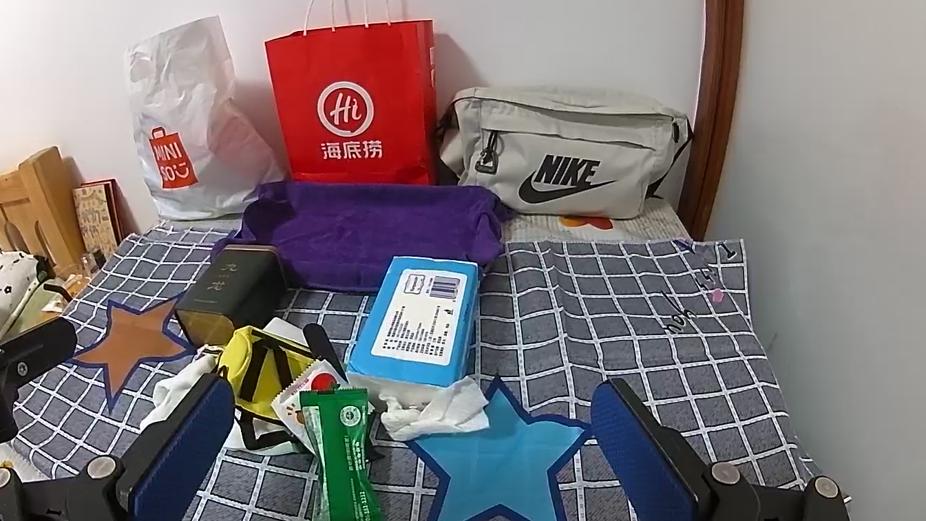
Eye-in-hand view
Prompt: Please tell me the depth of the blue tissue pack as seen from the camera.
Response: approximately 35.2cm

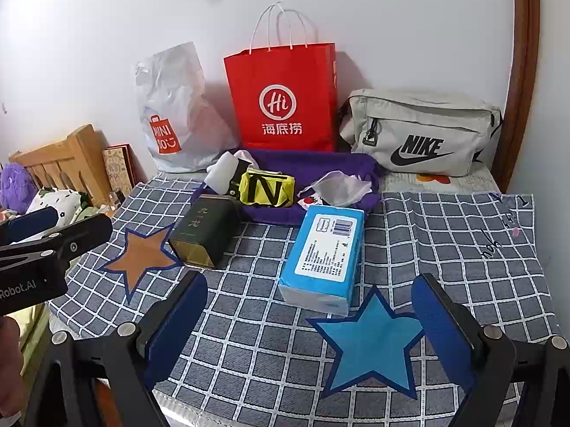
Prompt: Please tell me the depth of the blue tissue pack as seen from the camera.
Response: approximately 32.5cm

